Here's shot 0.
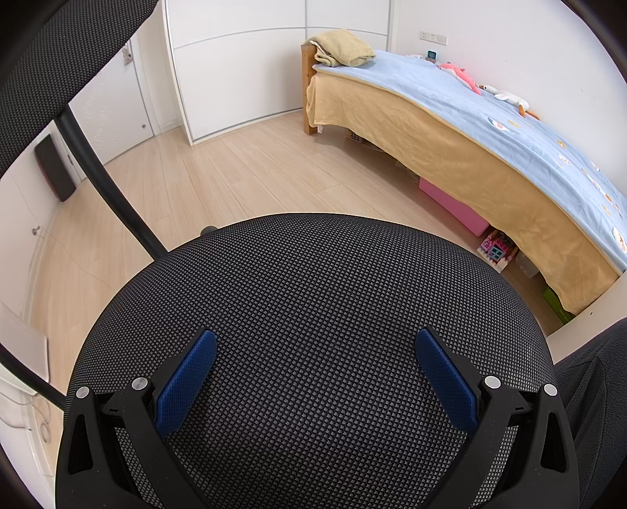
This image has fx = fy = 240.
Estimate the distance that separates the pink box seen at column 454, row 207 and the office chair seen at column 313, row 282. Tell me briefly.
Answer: approx 88.2cm
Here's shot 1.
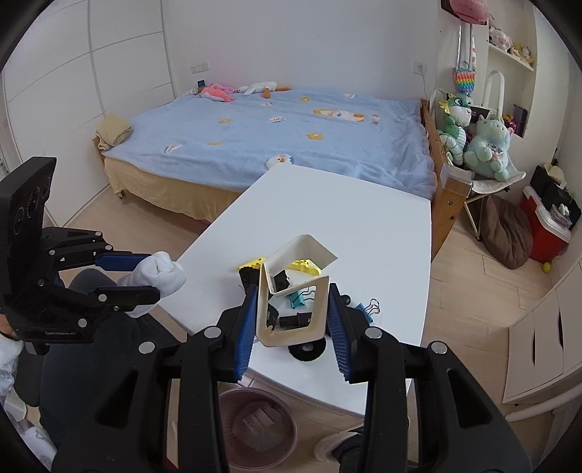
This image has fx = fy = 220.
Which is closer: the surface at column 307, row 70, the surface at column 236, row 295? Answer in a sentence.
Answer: The surface at column 236, row 295 sits closer.
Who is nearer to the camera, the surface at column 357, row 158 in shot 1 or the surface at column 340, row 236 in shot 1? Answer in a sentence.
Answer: The surface at column 340, row 236 in shot 1 is in front.
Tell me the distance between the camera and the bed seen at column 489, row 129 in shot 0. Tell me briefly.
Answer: Somewhere near 46.7cm.
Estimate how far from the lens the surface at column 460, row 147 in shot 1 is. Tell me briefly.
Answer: 78.7cm or so.
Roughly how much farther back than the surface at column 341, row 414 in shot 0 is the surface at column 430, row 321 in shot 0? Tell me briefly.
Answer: About 2.6cm.
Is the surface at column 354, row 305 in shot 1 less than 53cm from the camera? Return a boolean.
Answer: True
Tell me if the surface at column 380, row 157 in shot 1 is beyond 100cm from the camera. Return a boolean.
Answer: False
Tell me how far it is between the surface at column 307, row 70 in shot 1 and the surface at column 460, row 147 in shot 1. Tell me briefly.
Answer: Around 113.2cm.
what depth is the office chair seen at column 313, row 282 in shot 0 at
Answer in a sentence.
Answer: Its depth is about 12.5cm.
